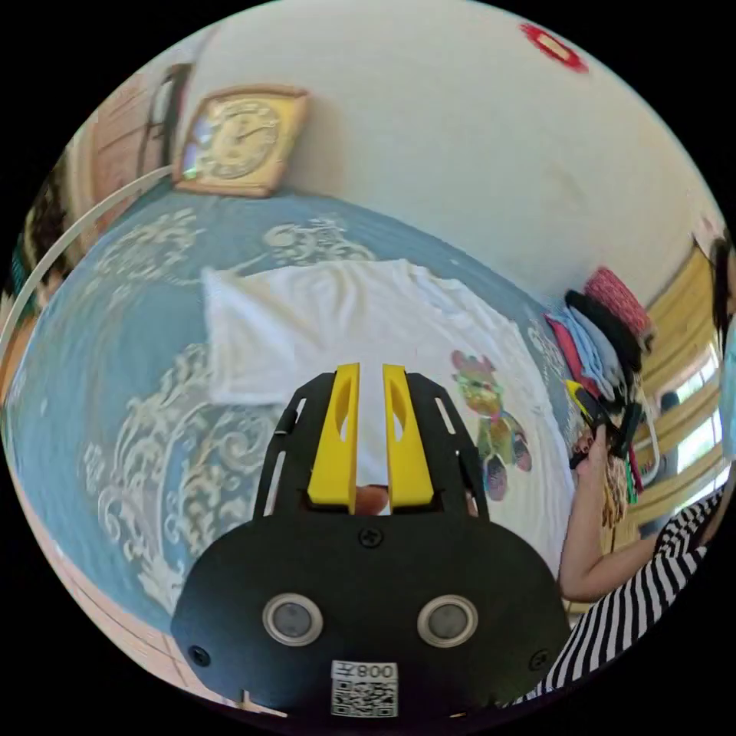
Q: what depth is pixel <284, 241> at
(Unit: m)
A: Its depth is about 0.347 m.
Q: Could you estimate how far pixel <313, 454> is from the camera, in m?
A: About 0.073 m.
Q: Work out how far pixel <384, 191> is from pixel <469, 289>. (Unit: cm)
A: About 40.9 cm apart.
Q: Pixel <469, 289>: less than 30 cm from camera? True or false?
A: false
